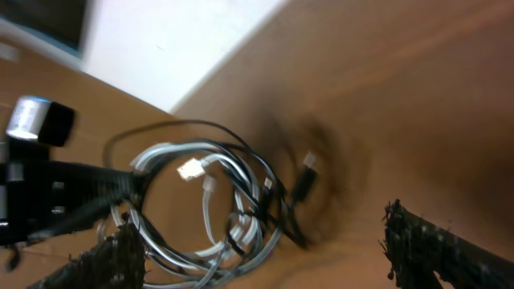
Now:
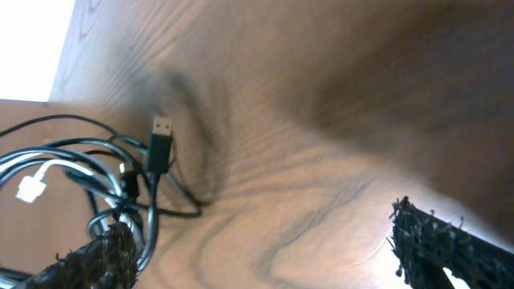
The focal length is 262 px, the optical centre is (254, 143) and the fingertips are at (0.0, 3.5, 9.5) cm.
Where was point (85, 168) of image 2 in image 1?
[240, 170]
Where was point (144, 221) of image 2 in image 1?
[269, 230]
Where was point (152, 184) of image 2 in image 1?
[288, 206]
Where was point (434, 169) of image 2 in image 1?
out of view
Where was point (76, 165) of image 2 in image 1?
[235, 165]
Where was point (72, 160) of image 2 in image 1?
[233, 160]
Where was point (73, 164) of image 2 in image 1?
[233, 163]
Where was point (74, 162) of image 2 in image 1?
[234, 162]
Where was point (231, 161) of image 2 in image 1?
[355, 214]
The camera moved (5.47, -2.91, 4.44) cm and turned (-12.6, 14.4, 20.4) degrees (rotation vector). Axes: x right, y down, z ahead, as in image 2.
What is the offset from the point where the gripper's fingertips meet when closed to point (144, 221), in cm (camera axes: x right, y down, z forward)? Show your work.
Match in image 1: (269, 230)
Lens distortion: small
Corrected for the turn = (269, 230) rotated by (12.6, -14.4, -20.4) degrees = (223, 172)
Shift in x = 223 - 144 = 79 px
Pixels from centre = 223 - 254 = -31 px
Depth = (focal length · move right - pixels from centre · move ahead) / shift = (262 · 5.47 - (-31) · 4.44) / 79 = (1433.14 - (-137.64)) / 79 = 1570.78 / 79 = 19.9 cm
Right of the camera ≈ -8.5 cm
Down from the camera ≈ 6.0 cm
From the fingertips = (right, down, depth) - fingertips = (-8.5, 6.0, 19.9) - (0.0, 3.5, 9.5) = (-8.5, 2.5, 10.4) cm
Is that point where the fingertips would close? no
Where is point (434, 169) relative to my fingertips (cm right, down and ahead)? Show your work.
Match in image 1: out of view, so can't triangulate
Estimated depth ≈ 11.5 cm
Right of the camera = (x - centre x) · depth / focal length = (434 - 254) · 11.5 / 262 = 7.9 cm
Down from the camera = (y - centre y) · depth / focal length = (169 - 143) · 11.5 / 262 = 1.1 cm
From the fingertips = (right, down, depth) - fingertips = (7.9, 1.1, 11.5) - (0.0, 3.5, 9.5) = (7.9, -2.4, 2.0) cm
Is that point where the fingertips would close? no
